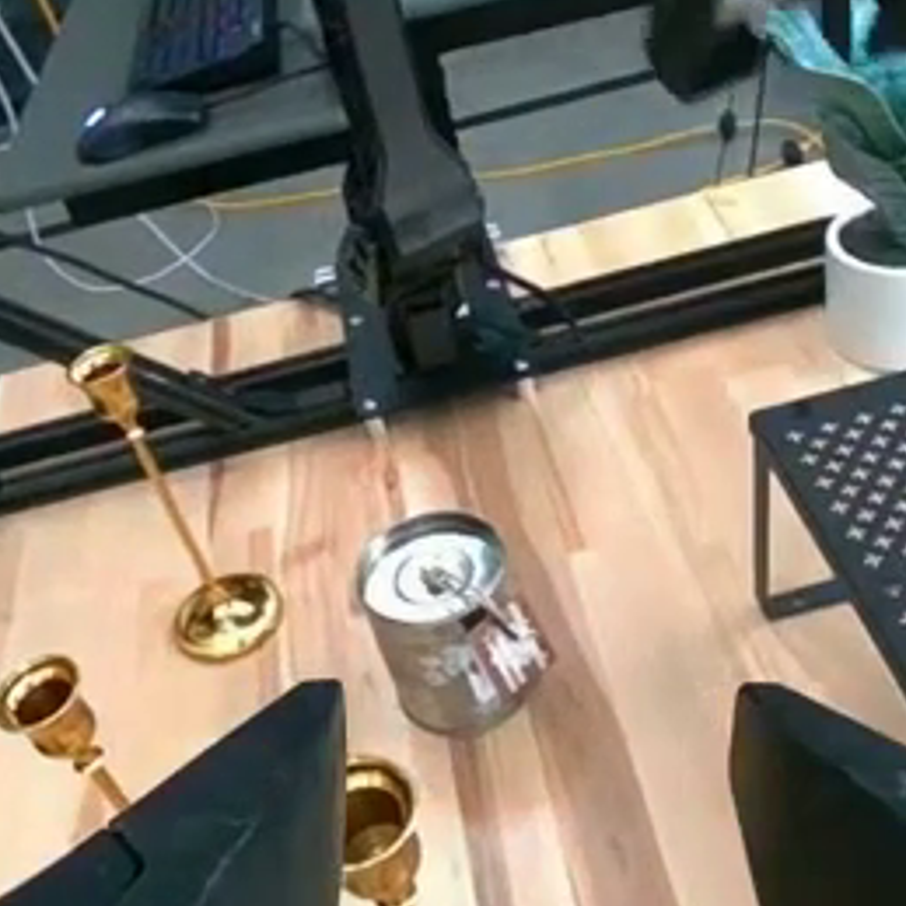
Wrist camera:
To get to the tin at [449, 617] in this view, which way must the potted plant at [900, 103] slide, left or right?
Left.
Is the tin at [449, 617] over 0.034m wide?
Yes.
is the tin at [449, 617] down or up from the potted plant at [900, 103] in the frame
Down.
